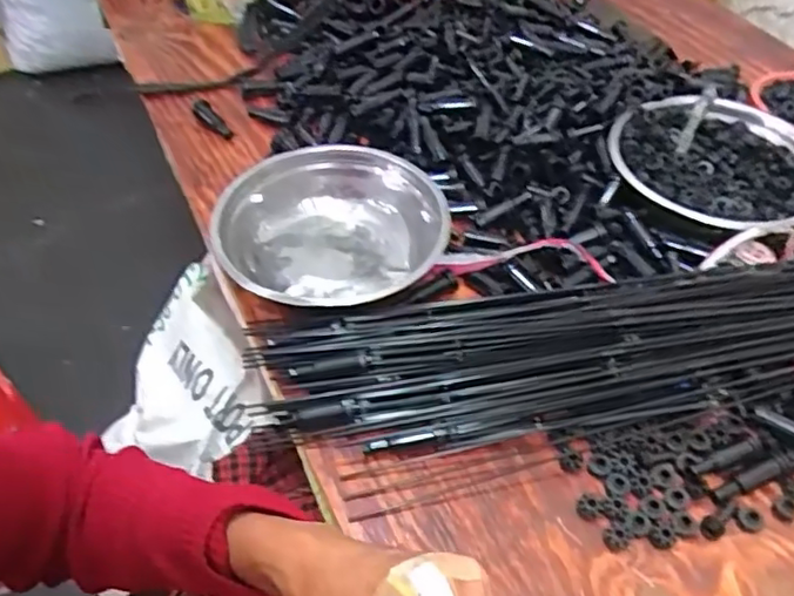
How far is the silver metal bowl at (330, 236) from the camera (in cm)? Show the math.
Edges: (209, 226), (450, 226)
Actual size ≈ 23.9 cm
Size in pixels = 450 - 209 = 241 px
Focal length ≈ 720 px
Distance = focal length · actual size / size in pixels = 720 · 23.9 / 241 = 71.4 cm
